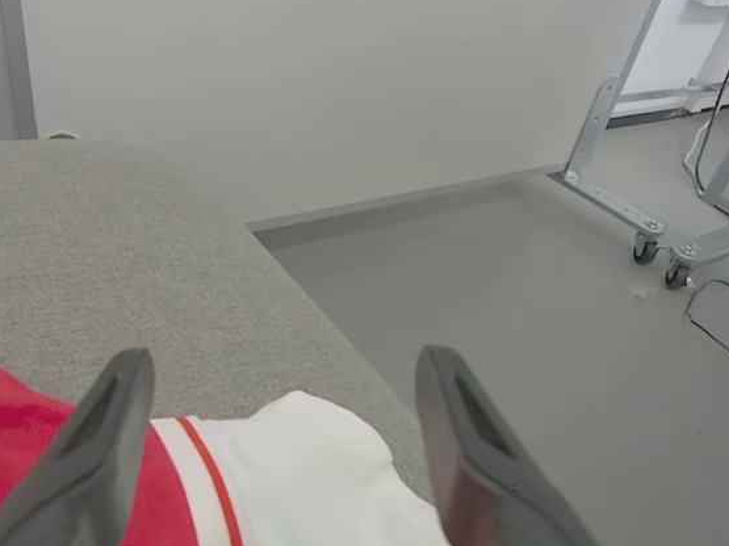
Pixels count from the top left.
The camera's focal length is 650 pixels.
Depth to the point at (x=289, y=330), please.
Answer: 33.0 cm
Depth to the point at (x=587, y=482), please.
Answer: 107.3 cm
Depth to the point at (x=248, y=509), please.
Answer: 22.1 cm
